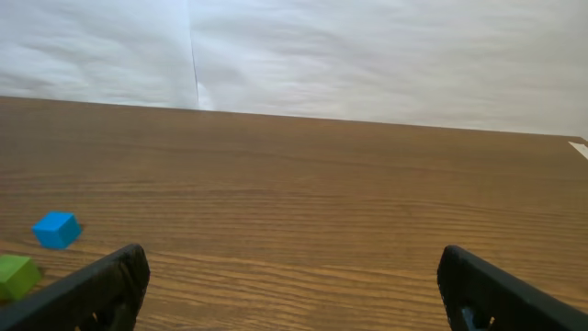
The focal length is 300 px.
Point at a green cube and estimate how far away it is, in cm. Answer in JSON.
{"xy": [16, 275], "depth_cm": 25.5}
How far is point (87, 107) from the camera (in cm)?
62.9
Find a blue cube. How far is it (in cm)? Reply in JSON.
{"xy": [55, 229], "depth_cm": 30.2}
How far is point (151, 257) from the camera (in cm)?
31.0
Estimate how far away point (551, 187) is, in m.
0.455
